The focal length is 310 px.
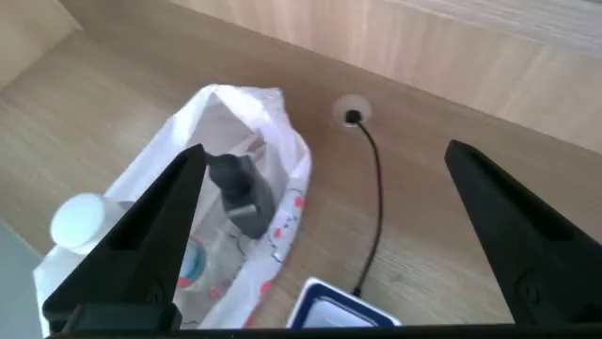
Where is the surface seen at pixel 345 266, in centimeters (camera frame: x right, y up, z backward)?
(5.2, -11.5, -35.7)

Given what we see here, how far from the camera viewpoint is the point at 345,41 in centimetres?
45.8

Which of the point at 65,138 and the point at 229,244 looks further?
the point at 65,138

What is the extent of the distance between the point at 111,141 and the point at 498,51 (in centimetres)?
54.9

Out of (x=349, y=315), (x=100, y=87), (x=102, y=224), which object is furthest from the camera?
(x=100, y=87)

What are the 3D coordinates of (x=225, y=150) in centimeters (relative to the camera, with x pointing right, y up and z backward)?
(-10.3, 2.5, -42.4)

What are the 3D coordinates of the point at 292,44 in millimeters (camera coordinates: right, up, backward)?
(-15, 219, -546)

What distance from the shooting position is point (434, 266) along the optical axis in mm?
350

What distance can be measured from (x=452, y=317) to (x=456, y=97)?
11.09 inches

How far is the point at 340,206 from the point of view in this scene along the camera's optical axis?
39.5 cm

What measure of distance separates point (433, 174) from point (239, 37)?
0.426 m

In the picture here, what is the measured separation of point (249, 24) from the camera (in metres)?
0.554

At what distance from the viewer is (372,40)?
1.416 feet

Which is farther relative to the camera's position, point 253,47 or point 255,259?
point 253,47

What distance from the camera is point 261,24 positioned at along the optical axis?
1.744 ft

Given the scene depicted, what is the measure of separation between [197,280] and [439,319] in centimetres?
26.6

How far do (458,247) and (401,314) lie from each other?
0.104 meters

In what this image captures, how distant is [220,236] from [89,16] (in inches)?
22.41

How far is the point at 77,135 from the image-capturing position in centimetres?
49.8

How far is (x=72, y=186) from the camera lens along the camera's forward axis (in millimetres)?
449

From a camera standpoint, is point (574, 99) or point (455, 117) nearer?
point (574, 99)

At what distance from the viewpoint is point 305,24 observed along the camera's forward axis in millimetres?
472

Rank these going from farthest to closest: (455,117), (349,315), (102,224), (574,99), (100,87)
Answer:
(100,87) > (455,117) > (574,99) > (349,315) > (102,224)
